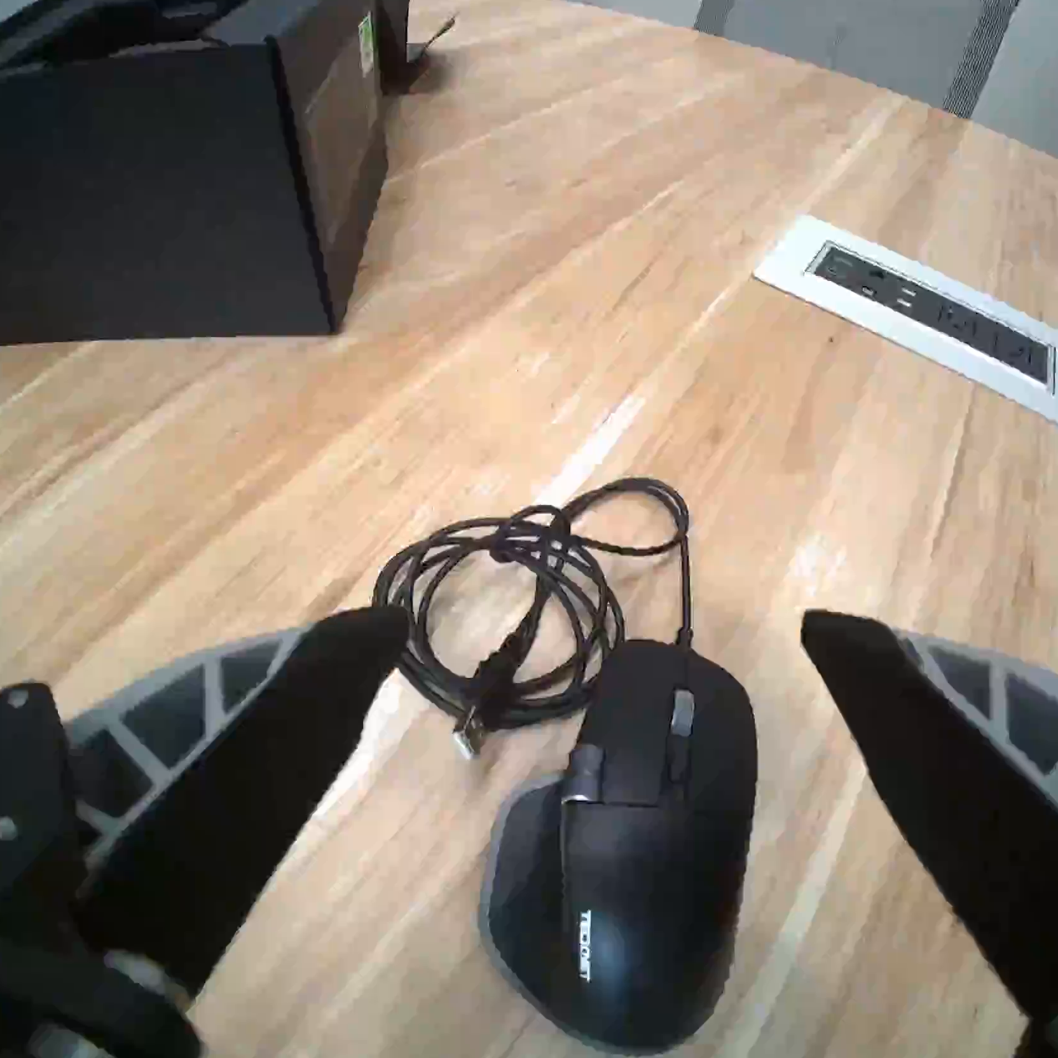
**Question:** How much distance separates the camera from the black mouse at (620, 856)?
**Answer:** 15.6 cm

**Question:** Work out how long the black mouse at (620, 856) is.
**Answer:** 12.0 cm

